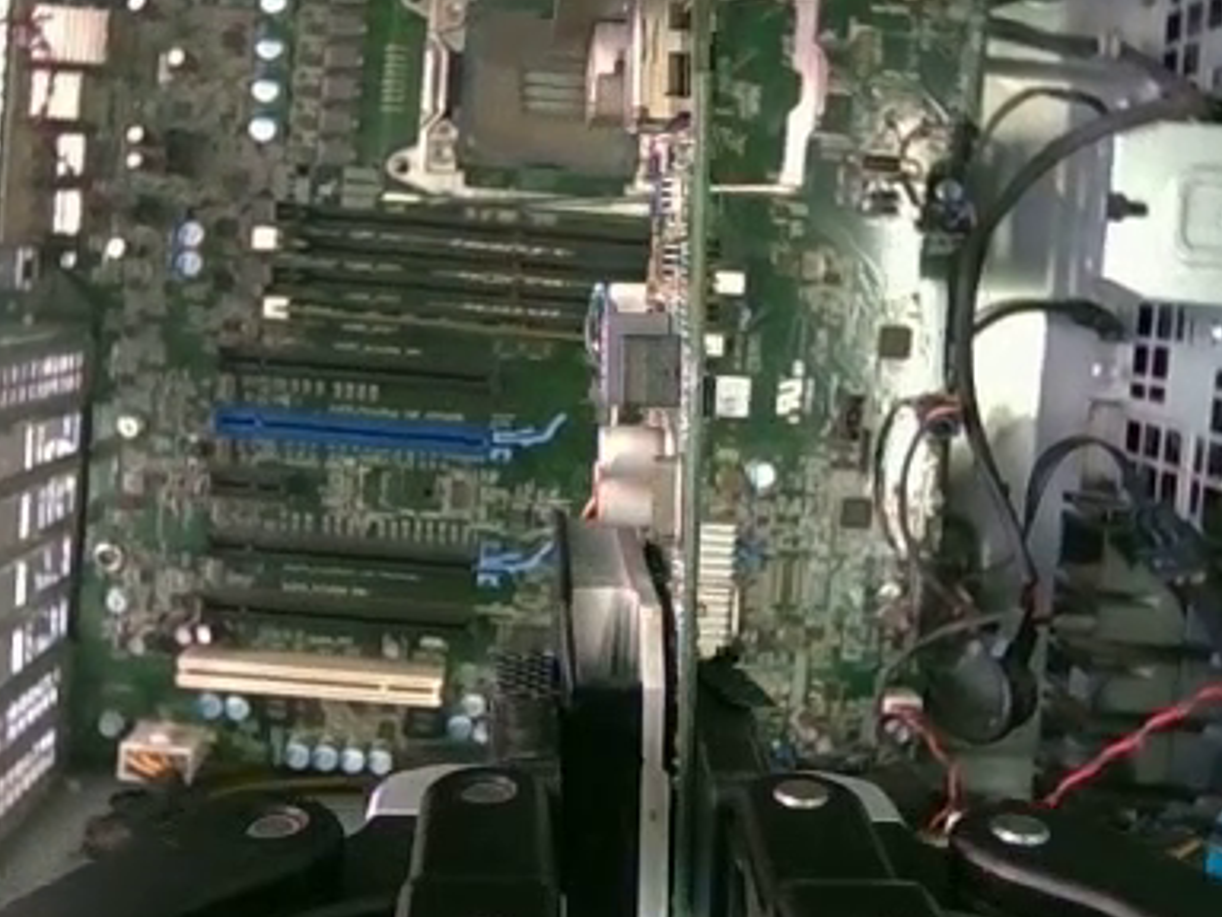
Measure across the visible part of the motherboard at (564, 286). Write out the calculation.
Actual size ≈ 28.5 cm
Endpoints: (82, 280), (944, 292)
Size in pixels = √((944 − 82)² + (292 − 280)²) = 862 px
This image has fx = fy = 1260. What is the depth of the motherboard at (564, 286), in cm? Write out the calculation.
Distance from the camera = focal length × actual size / size in pixels = 1260 × 28.5 / 862 = 41.7 cm
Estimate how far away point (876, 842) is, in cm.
9.7
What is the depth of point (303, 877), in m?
0.093
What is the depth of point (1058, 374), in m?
0.433
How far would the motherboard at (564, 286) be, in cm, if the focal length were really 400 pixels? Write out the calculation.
Distance from the camera = focal length × actual size / size in pixels = 400 × 28.5 / 862 = 13.2 cm
